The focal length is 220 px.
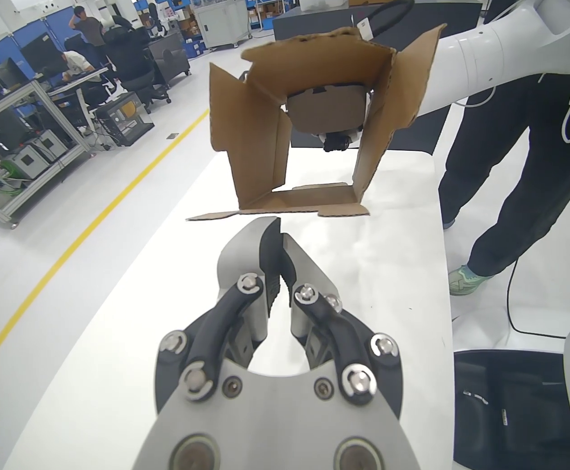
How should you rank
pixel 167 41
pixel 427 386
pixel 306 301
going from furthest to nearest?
pixel 167 41 → pixel 427 386 → pixel 306 301

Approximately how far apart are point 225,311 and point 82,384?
453mm

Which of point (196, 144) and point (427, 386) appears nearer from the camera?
point (427, 386)

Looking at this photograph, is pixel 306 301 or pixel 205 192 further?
pixel 205 192

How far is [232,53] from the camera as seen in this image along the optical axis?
432.5 centimetres

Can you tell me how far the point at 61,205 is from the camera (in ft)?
6.215

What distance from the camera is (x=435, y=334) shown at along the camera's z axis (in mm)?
290

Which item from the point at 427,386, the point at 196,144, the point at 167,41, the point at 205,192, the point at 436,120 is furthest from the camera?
the point at 167,41

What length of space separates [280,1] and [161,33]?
2943mm

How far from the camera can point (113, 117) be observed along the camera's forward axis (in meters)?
2.198

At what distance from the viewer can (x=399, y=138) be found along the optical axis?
105.4cm

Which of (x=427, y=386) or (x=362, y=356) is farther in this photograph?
(x=427, y=386)

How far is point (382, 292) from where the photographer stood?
1.106 ft

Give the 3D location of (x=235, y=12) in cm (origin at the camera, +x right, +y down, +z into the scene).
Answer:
(-105.8, -482.5, 436.0)

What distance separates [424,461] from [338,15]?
1.184 m

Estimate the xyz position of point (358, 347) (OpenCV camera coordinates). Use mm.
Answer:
(24, 36, 68)

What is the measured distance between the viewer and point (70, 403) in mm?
300

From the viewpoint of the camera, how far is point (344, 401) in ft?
0.180

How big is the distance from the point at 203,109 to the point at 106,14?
216.7cm

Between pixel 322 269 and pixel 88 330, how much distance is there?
0.456 metres

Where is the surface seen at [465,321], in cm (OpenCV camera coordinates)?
(53.4, 25.5, 61.9)

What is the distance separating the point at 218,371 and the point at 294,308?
0.119ft

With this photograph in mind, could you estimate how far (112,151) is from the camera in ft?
7.792
